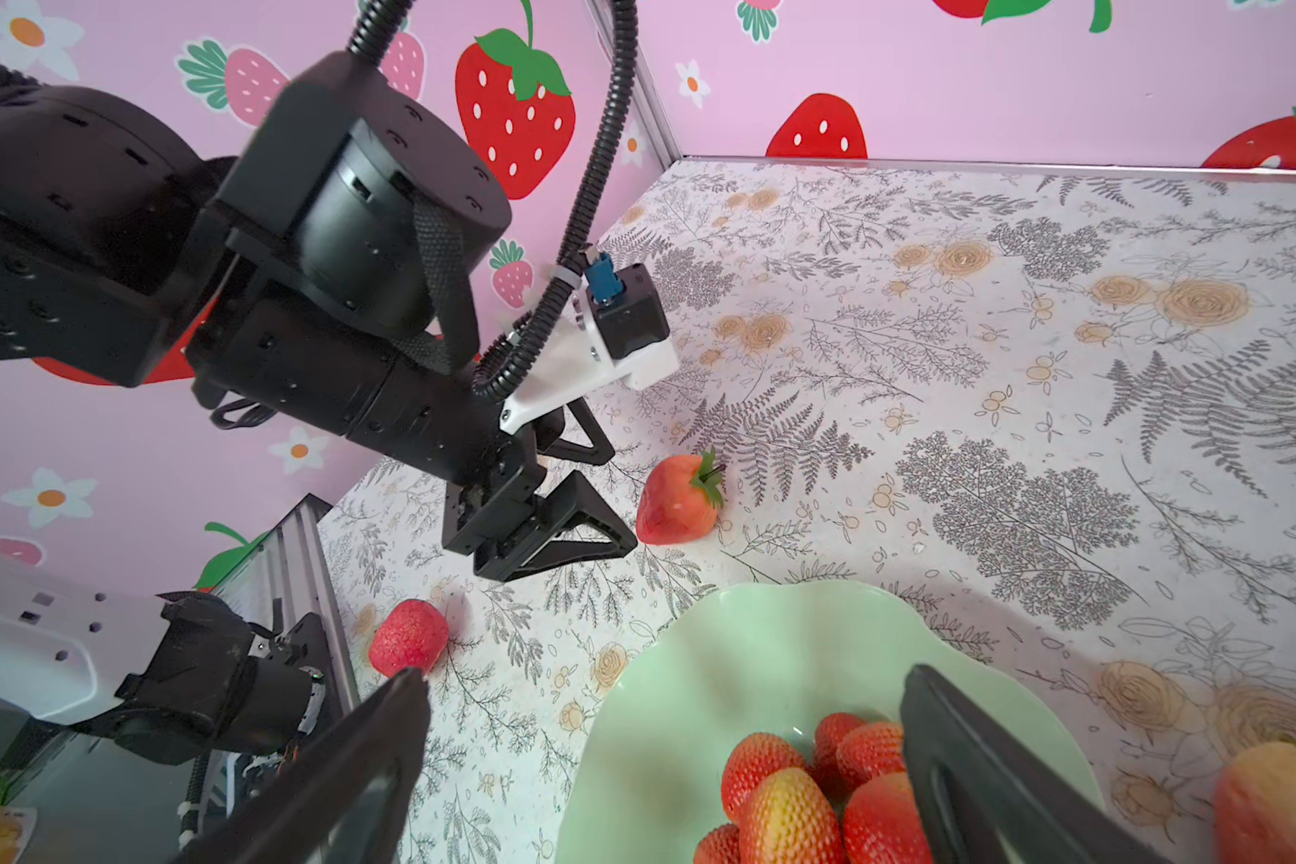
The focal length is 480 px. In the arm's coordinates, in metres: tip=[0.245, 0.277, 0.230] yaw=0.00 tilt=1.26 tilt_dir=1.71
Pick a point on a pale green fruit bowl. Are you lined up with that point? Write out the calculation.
Pale green fruit bowl: at (776, 655)
Spot straight below the gripper: (791, 789)
Error right in the picture ≈ -0.009 m
Error up in the picture ≈ 0.063 m
Picture right, in the arm's axes = (cos(yaw), sin(yaw)) = (cos(0.00), sin(0.00)) = (1.000, 0.000)
Picture up, in the arm's axes = (-sin(yaw), cos(yaw)) = (0.000, 1.000)
Move = error right * picture right + error up * picture up = -0.009 * (1.000, 0.000) + 0.063 * (0.000, 1.000) = (-0.009, 0.063) m
Goal = tip + move = (0.245, 0.277) + (-0.009, 0.063) = (0.236, 0.340) m
Distance to move = sqrt((-0.009)^2 + 0.063^2) = 0.064 m
Lined up (within 0.02 m)? 0.064 >= 0.02, so no
